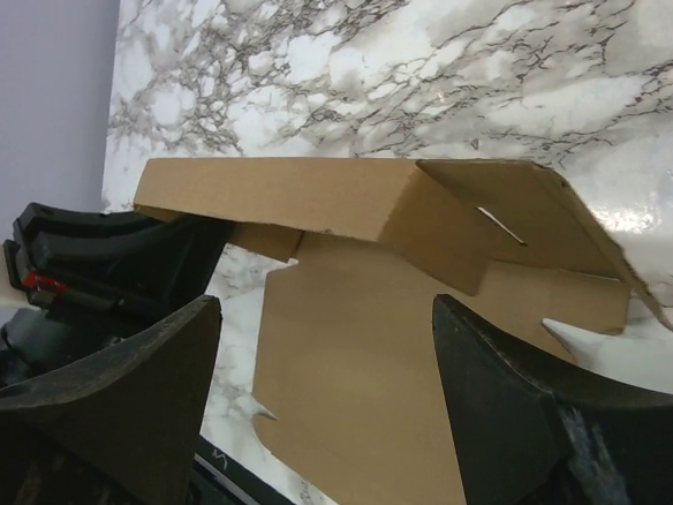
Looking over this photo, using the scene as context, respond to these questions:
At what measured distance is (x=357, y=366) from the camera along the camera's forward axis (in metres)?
0.314

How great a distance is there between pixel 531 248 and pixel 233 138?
323 millimetres

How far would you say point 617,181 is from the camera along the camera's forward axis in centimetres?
21.1

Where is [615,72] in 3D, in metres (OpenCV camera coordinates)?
(0.135, -0.087, 0.213)

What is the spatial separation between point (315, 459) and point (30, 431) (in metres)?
0.307

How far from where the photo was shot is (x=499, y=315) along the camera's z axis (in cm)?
24.8

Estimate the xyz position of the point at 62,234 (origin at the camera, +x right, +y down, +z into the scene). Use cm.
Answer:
(-15.8, -1.0, 26.1)

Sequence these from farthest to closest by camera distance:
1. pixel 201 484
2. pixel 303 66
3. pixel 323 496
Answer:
pixel 201 484 → pixel 303 66 → pixel 323 496

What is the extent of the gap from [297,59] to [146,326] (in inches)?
9.72

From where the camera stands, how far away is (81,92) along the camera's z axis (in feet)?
2.259

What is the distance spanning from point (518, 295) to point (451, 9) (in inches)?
7.12

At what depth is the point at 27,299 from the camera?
0.236m

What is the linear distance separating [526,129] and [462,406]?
182 millimetres

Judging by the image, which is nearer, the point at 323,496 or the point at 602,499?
the point at 602,499

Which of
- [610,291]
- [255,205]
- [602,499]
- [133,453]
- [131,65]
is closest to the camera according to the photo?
[602,499]

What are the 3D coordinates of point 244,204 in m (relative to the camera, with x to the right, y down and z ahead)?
(-0.039, -0.020, 0.192)

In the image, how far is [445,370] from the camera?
0.432ft

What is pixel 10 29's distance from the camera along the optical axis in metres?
0.620

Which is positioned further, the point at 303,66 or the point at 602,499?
the point at 303,66

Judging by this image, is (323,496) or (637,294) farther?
(323,496)

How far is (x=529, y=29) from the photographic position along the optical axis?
243 mm

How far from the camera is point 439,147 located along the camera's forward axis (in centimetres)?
28.0

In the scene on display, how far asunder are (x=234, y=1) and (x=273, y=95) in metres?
0.136
